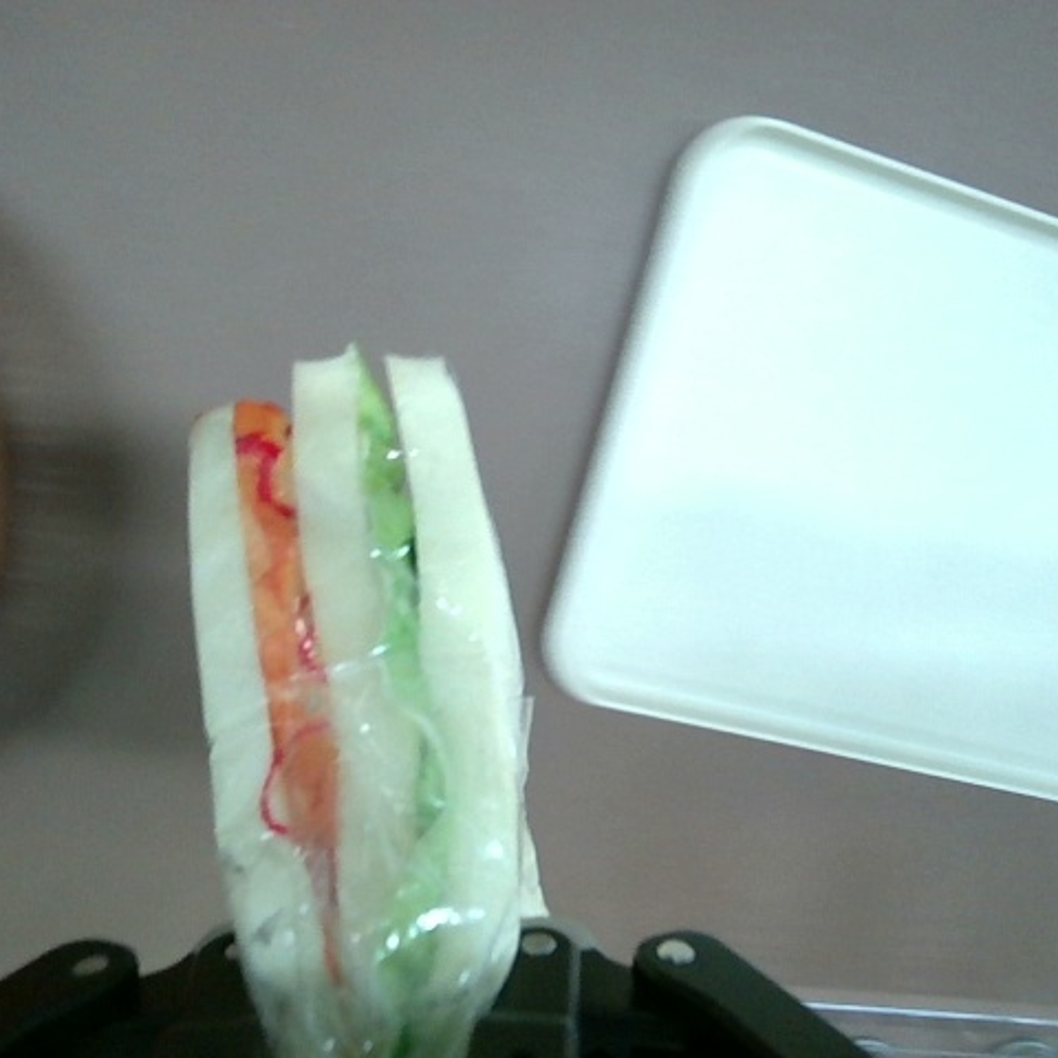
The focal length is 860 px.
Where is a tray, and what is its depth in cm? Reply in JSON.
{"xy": [915, 463], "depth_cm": 40.4}
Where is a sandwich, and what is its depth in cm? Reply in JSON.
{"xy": [353, 664], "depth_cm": 10.9}
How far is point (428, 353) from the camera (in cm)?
37.2
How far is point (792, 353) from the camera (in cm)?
38.6
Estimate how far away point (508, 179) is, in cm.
36.1
